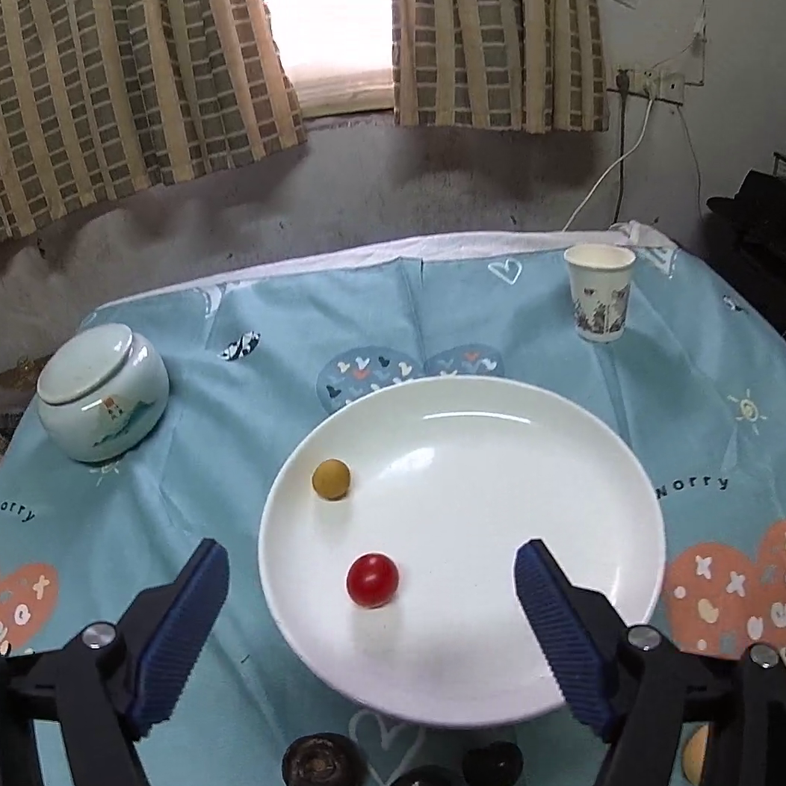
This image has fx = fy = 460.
[request] The lidded jar: which way does the paper cup have to move to get there, right or left?
[reply] left
[request] Is the red cherry tomato located at (372, 580) thinner than 1 cm in width? Yes or no?
[reply] no
[request] What should the robot do to move the lidded jar located at (103, 394) to where the red cherry tomato located at (372, 580) is? Give the distances along the camera's left/right, up/down and forward/back. Use cm. Count right and down and forward as positive.
[reply] (+22.7, +11.3, -9.3)
[request] Does the white plate located at (520, 659) have to shift right or left so it's in the horizontal middle of the photo?
[reply] left
